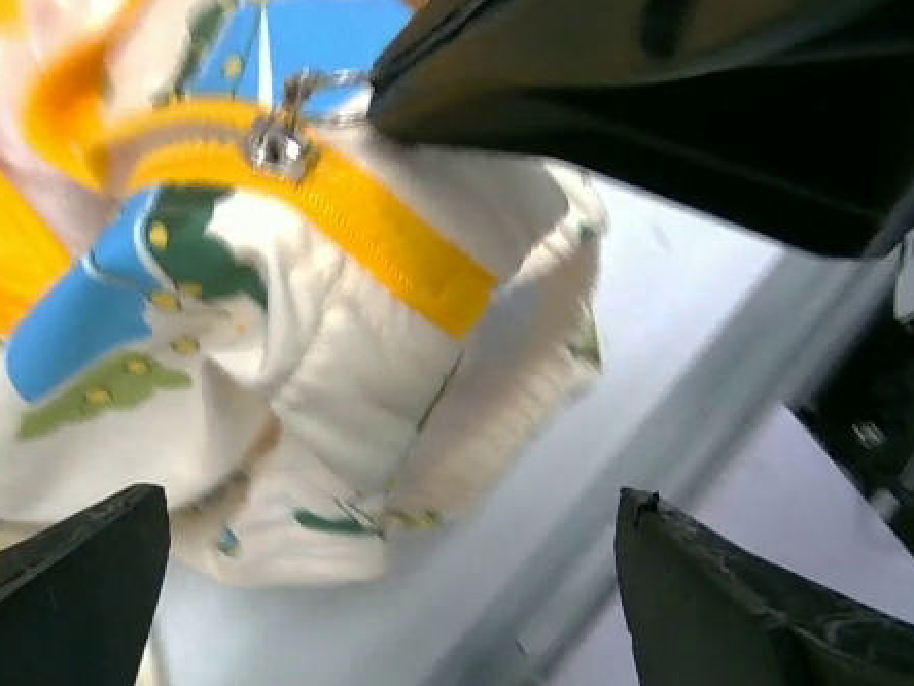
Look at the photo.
In which direction and by how much should the end effector translate sideways to align with the printed cream fabric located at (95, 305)?
left 5.5 centimetres
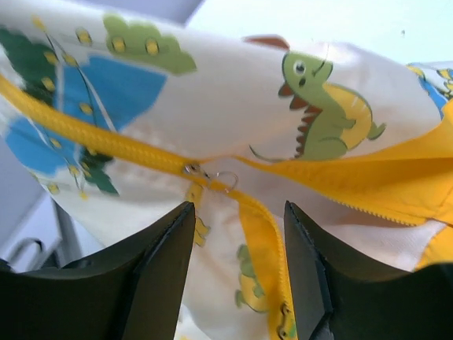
In which direction and by how much should the end effector translate sideways to align with the printed cream fabric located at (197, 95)?
left 2.4 centimetres
